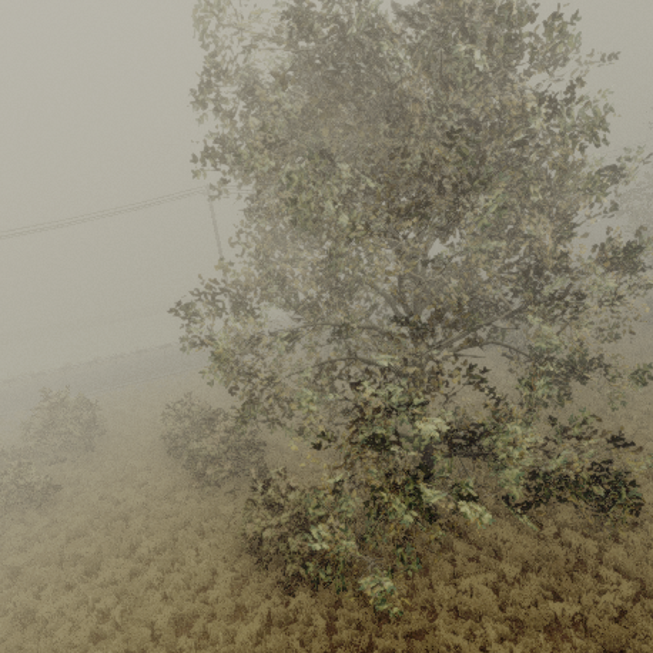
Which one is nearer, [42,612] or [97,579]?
[42,612]

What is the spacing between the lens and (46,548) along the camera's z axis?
14.9m

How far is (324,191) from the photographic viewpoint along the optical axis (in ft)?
24.9

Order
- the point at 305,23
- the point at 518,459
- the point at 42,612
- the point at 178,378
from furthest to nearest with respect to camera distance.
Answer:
the point at 178,378, the point at 42,612, the point at 518,459, the point at 305,23

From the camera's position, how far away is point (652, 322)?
28.2 metres

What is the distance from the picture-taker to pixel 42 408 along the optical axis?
67.5 ft

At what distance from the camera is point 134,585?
12525mm

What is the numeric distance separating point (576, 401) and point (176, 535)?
16.9 meters

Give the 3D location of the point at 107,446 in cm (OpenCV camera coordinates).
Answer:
(-1078, 596, 2216)

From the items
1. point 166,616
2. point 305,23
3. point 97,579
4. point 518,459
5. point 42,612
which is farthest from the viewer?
point 97,579

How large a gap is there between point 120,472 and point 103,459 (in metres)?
2.15

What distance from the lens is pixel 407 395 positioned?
385 inches

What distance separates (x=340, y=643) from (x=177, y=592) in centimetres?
494

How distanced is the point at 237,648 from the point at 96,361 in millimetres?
33209

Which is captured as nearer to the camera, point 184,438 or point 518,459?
point 518,459

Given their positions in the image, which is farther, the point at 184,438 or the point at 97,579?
the point at 184,438

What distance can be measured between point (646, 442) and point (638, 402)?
4.14 metres

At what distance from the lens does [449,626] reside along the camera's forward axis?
10015 mm

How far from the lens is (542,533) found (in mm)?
12739

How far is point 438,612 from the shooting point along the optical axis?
10.5 meters
